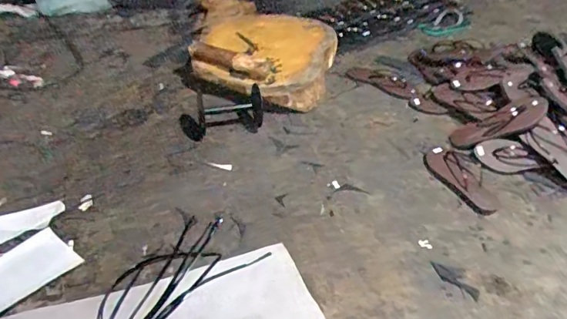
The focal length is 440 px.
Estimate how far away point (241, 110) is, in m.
1.265
